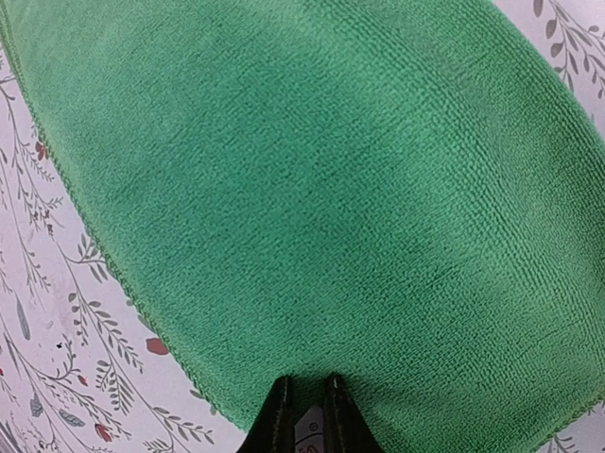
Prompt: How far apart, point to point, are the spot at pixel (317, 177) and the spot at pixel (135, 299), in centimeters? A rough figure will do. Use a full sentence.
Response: The spot at pixel (317, 177) and the spot at pixel (135, 299) sit about 8 centimeters from each other.

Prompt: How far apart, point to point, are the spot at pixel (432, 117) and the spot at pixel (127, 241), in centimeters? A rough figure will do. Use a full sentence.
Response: The spot at pixel (432, 117) and the spot at pixel (127, 241) sit about 10 centimeters from each other.

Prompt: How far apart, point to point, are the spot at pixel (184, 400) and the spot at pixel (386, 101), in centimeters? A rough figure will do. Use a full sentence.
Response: The spot at pixel (184, 400) and the spot at pixel (386, 101) sit about 12 centimeters from each other.

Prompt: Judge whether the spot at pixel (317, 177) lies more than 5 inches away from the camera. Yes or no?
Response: no

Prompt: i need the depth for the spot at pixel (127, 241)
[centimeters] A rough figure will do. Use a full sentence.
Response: The camera sees the spot at pixel (127, 241) at a depth of 10 centimeters.

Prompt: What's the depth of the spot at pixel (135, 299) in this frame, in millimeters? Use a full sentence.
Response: The distance from the camera to the spot at pixel (135, 299) is 102 millimeters.

